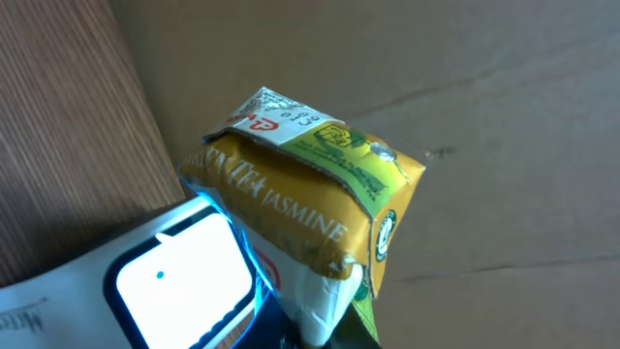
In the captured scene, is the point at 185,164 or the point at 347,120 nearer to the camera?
the point at 185,164

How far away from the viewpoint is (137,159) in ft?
0.865

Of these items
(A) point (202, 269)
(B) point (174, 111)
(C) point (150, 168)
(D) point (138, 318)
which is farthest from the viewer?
(B) point (174, 111)

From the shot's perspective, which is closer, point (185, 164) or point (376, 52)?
point (185, 164)

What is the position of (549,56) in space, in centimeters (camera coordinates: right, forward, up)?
(15.5, 19.9, 7.4)

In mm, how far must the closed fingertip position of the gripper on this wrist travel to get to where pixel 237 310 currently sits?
133

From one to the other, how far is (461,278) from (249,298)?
0.546 feet

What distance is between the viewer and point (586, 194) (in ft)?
0.688

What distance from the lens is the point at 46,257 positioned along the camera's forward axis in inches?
7.37

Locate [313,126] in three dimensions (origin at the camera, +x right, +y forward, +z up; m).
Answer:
(0.002, 0.077, 0.011)

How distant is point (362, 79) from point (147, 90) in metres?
0.199

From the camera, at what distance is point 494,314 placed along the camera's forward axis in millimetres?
247

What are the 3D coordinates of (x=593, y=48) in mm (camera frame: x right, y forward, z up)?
(175, 191, 76)

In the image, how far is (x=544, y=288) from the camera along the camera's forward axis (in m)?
0.231

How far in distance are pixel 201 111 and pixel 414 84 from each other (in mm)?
186

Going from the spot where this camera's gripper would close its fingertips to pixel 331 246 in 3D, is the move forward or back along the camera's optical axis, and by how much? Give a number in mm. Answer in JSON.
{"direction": "back", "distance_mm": 37}

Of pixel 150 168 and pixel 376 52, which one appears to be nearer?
pixel 376 52

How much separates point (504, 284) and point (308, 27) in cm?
24.9

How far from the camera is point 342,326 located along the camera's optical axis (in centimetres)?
6.1

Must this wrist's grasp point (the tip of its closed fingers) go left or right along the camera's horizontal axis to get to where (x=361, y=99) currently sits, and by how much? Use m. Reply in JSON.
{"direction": "right", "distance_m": 0.042}

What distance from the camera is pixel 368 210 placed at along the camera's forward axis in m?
0.062

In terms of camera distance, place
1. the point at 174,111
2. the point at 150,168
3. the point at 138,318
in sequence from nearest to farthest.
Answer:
the point at 138,318, the point at 150,168, the point at 174,111

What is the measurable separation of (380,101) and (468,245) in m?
0.131

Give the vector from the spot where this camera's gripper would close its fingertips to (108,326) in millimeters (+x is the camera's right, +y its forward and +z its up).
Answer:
(-96, 56, -39)

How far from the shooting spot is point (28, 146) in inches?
7.65

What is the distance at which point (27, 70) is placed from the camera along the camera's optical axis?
206mm

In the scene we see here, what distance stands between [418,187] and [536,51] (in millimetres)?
117
